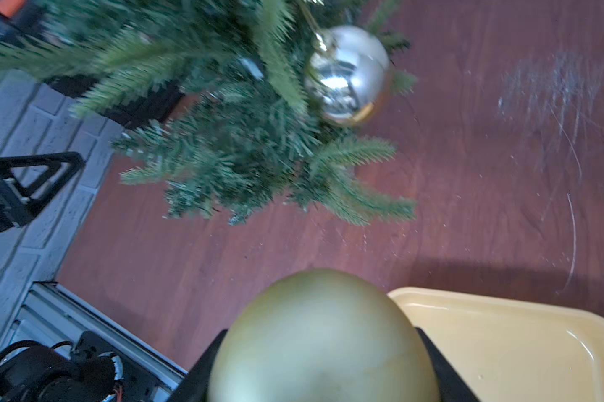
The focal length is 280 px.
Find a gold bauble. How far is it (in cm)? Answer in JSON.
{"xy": [324, 372], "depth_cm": 6.4}
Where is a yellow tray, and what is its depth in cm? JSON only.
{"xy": [553, 368], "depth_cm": 30.5}
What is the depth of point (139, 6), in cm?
15.5
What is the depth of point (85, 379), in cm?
42.4
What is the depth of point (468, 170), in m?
0.393
